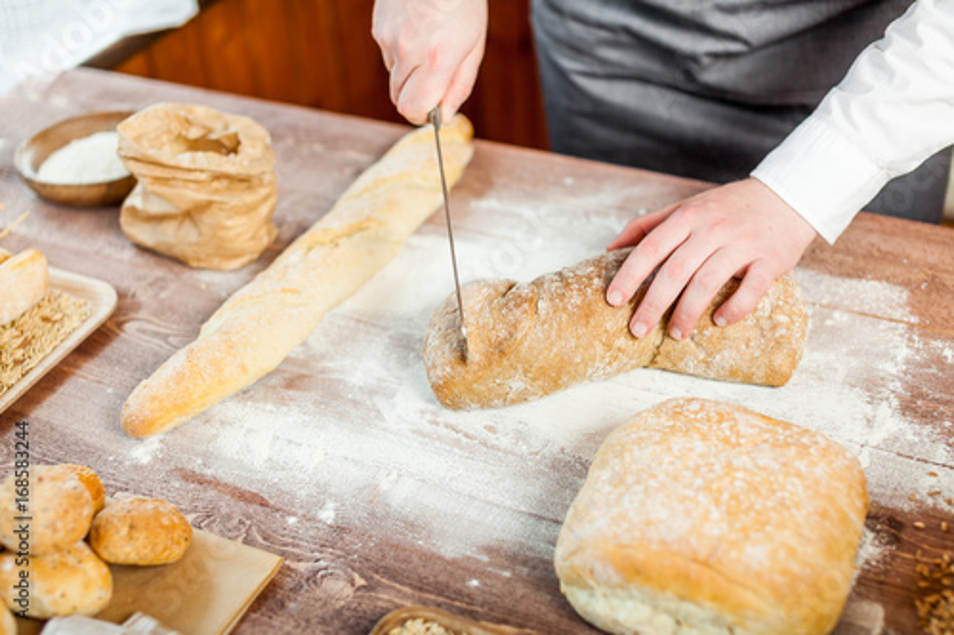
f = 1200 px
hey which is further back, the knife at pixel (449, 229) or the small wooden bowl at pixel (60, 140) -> The small wooden bowl
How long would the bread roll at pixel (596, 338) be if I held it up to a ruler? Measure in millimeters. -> 305 millimeters
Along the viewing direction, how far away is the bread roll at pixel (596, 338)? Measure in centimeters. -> 95.8 centimeters
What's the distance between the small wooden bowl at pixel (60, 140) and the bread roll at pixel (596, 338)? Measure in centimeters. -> 61.0 centimeters
